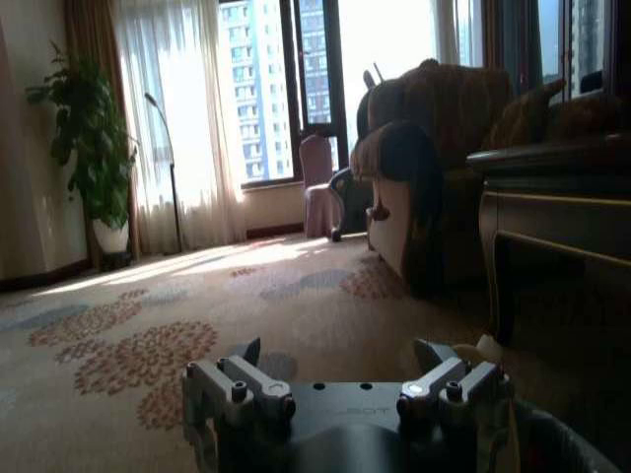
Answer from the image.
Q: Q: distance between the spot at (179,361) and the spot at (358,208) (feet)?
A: About 7.6 feet.
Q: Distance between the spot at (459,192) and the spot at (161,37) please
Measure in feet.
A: About 12.5 feet.
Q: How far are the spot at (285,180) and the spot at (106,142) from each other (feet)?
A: About 6.4 feet.
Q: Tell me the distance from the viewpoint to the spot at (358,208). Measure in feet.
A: About 10.9 feet.
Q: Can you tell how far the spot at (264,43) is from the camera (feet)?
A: About 13.2 feet.
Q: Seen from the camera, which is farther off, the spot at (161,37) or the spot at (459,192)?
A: The spot at (161,37).
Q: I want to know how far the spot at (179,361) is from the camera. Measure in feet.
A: About 4.3 feet.
